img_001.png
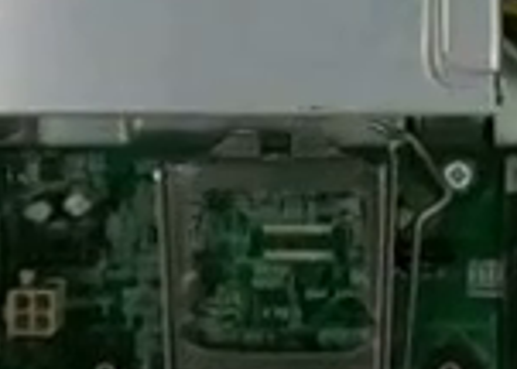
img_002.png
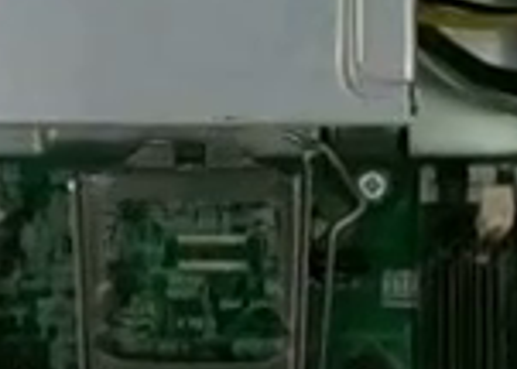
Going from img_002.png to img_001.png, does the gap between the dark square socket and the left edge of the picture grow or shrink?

Grow

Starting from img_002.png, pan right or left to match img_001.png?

Left

